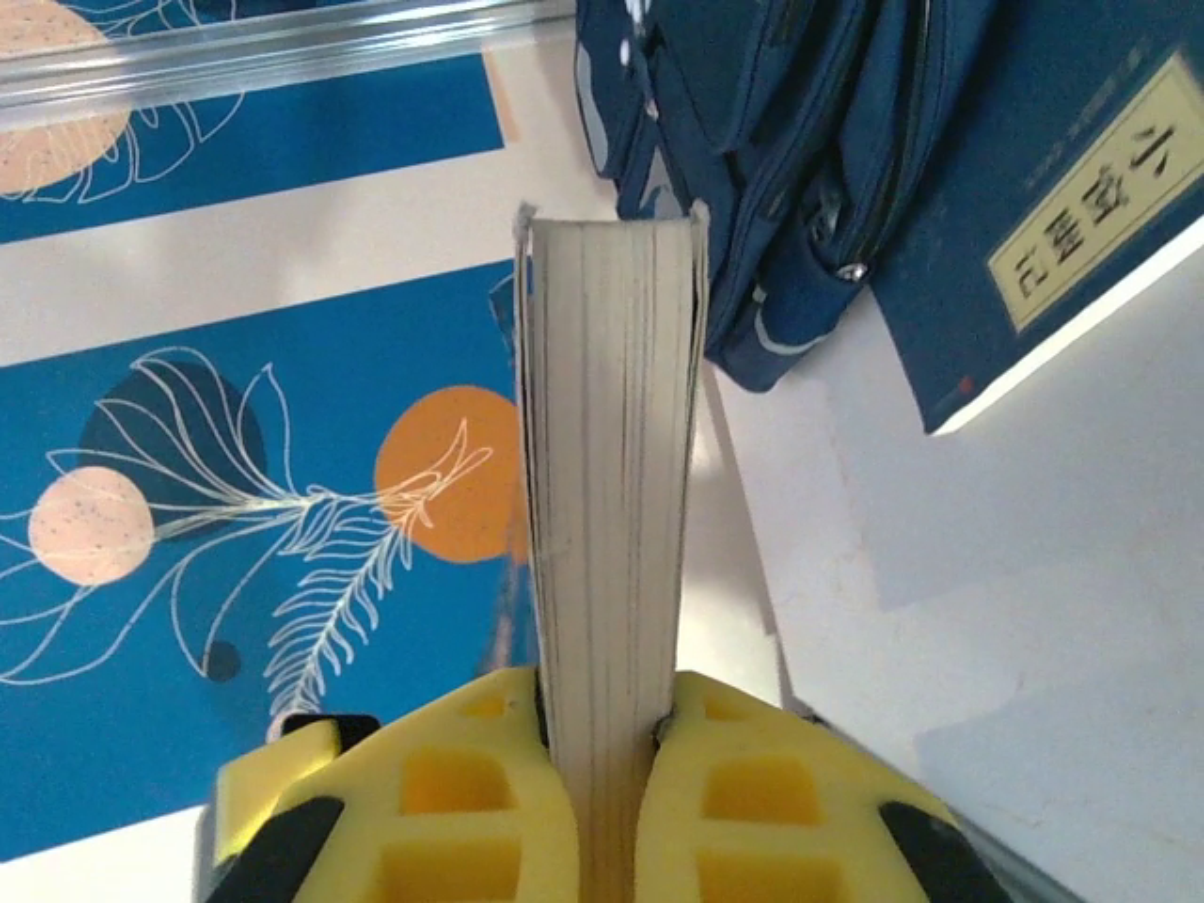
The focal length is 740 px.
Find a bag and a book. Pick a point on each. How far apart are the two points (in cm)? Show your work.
Bag: pixel (796, 113), depth ~ 29.7 cm
Book: pixel (608, 292), depth ~ 6.3 cm
Difference across the image ~ 14.6 cm
Depth difference = 29.7 - 6.3 = 23.4 cm
Total distance = sqrt(difference across the image**2 + depth difference**2) = sqrt(14.6**2 + 23.4**2) = 27.6 cm
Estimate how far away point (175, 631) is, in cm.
63.9
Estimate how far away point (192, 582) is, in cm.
64.4
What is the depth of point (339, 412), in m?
0.67
